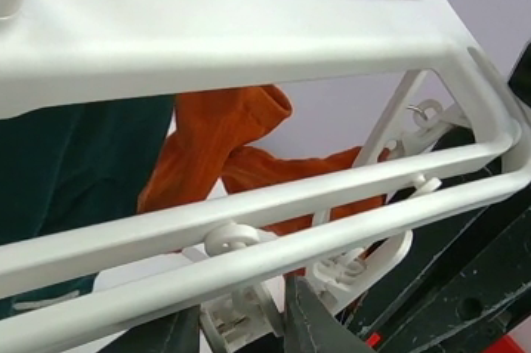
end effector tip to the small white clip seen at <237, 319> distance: 0.8 cm
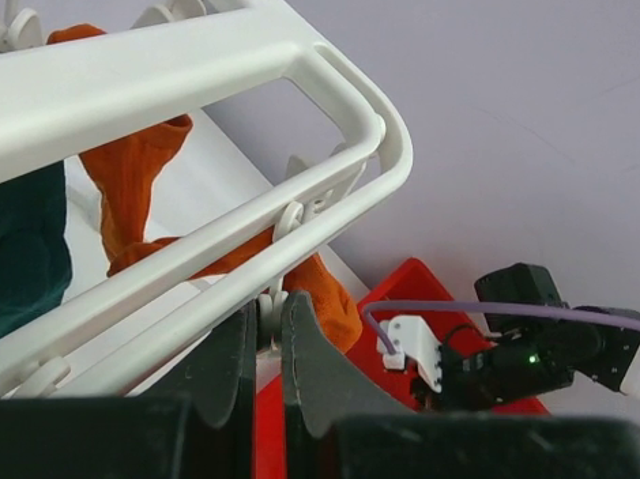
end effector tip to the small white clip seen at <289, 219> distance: 2.8 cm
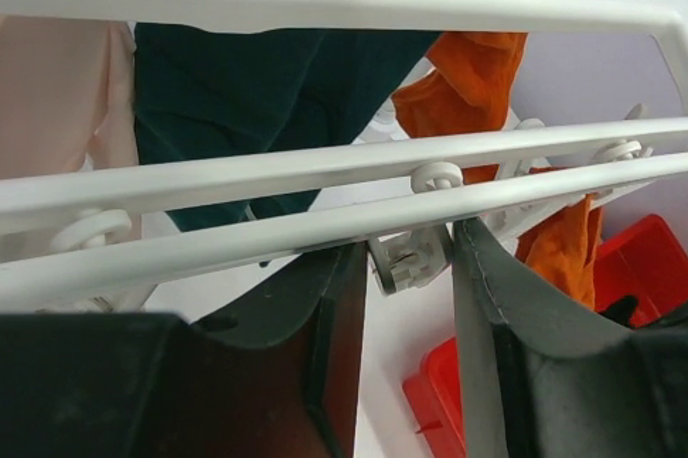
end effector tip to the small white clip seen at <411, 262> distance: 1.4 cm
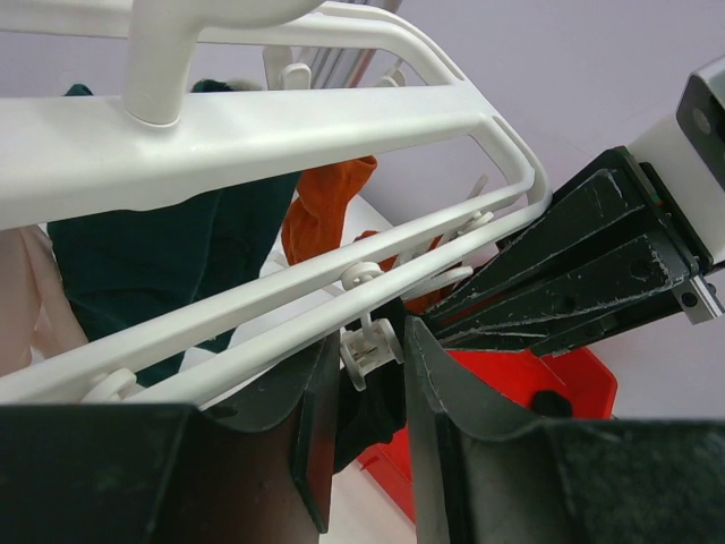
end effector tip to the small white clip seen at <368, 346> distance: 0.6 cm
